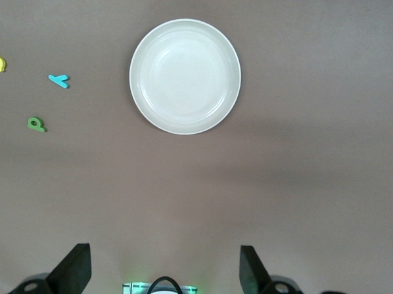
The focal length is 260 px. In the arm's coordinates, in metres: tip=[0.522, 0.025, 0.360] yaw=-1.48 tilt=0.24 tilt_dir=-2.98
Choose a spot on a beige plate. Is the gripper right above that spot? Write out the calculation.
Beige plate: at (184, 76)
Where the gripper would land: (173, 125)
Error right in the picture ~ 0.023 m
Error up in the picture ~ 0.091 m
Picture right, in the arm's axes = (cos(yaw), sin(yaw)) = (cos(-1.48), sin(-1.48)) = (0.091, -0.996)
Picture up, in the arm's axes = (-sin(yaw), cos(yaw)) = (0.996, 0.091)
Move = error right * picture right + error up * picture up = 0.023 * (0.091, -0.996) + 0.091 * (0.996, 0.091) = (0.093, -0.015) m
Target = tip + move = (0.522, 0.025) + (0.093, -0.015) = (0.615, 0.010) m
Length of the move = sqrt(0.093**2 + (-0.015)**2) = 0.094 m
Lined up (within 0.02 m)? 0.094 >= 0.02, so no
